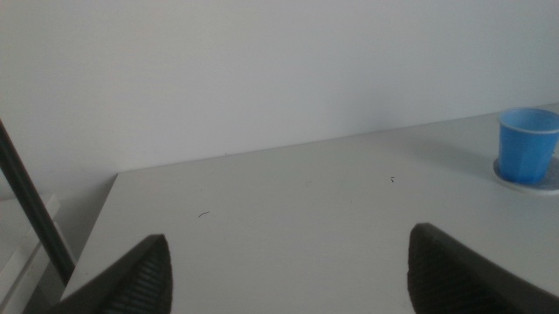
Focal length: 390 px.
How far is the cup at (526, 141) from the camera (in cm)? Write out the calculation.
Physical span ~ 9.9 cm
Edges: (526, 107), (526, 185)
Span in the image = 185 - 107 = 78 px
Depth = focal length * physical span / span in the image = 390 * 9.9 / 78 = 49.5 cm
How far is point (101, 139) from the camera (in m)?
0.623
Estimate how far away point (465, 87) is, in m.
0.656
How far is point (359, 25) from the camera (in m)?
0.589
